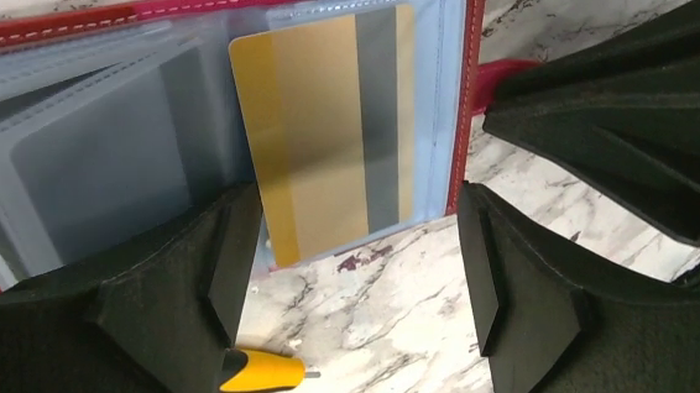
The axial distance from the jaws to the wallet seen at (320, 89) is 19 millimetres.
The wallet seen at (320, 89) is positioned to the gripper's left.
